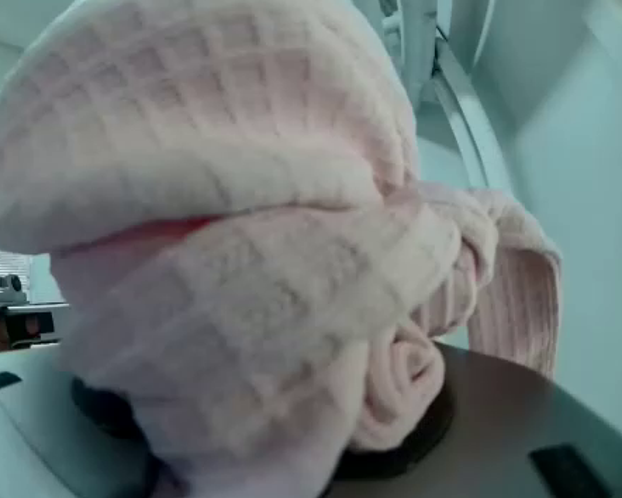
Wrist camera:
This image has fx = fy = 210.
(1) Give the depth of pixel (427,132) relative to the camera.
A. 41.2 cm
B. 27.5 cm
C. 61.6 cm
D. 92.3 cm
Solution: D
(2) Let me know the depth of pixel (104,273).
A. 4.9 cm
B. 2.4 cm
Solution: A
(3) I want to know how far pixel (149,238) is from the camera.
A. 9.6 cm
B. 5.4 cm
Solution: B
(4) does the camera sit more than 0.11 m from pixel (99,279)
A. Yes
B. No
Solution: B
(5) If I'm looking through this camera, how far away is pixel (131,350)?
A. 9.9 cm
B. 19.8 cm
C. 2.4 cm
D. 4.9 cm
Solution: D
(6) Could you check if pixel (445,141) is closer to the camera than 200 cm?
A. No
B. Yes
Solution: B
